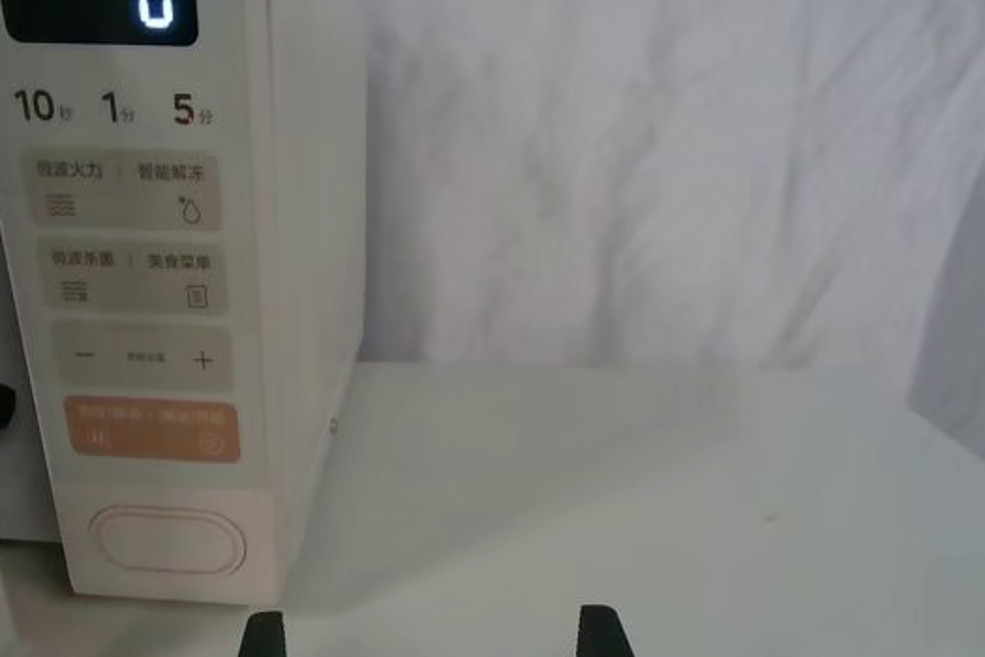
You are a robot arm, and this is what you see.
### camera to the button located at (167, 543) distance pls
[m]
0.267 m

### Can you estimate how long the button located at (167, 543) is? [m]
0.055 m

